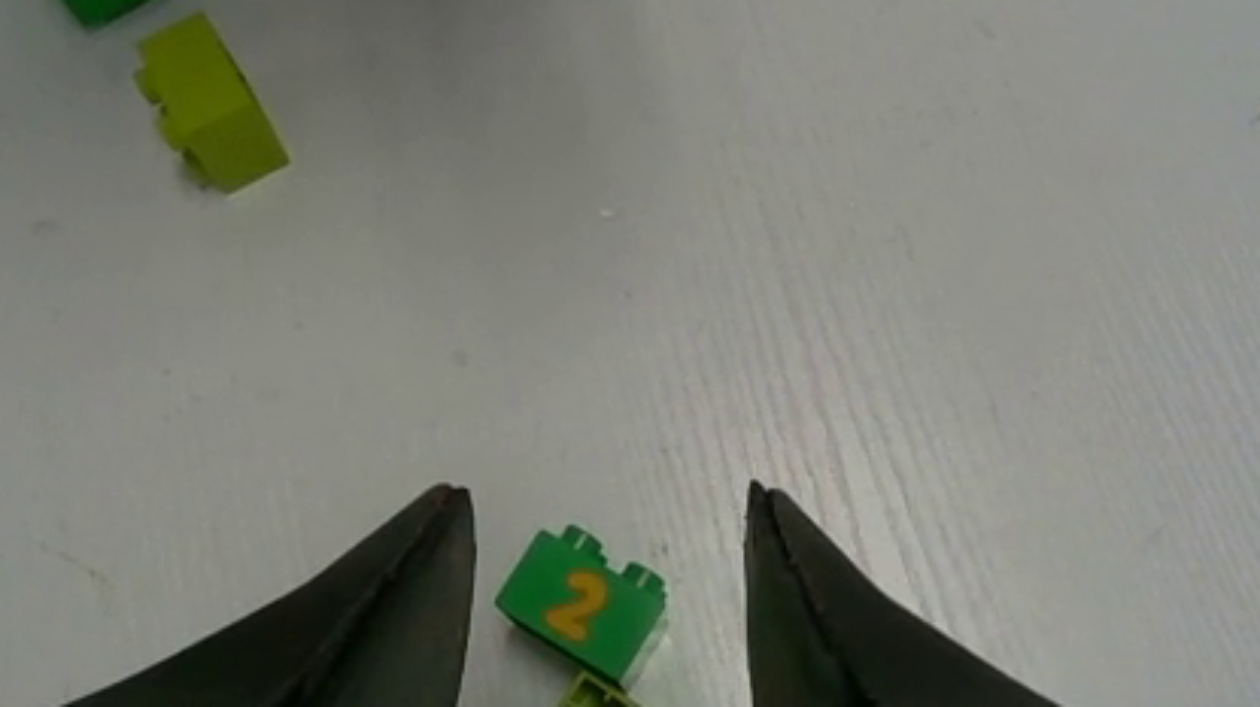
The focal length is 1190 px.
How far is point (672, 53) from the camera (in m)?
0.329
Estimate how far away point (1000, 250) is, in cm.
30.7
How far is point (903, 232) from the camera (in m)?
0.309
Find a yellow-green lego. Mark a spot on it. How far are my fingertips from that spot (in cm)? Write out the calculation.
Where the fingertips would meet: pixel (606, 517), depth ≈ 14.9 cm
Yellow-green lego: pixel (214, 122), depth ≈ 29.4 cm
Forward = object depth − fingertip depth = 29.4 − 14.9 = 14.5 cm
Right of the fingertips ≈ -10.3 cm
Down from the fingertips ≈ -8.2 cm
Straight-line distance = √(forward² + right² + down²) = √(14.5² + (-10.3)² + (-8.2)²) = 19.6 cm
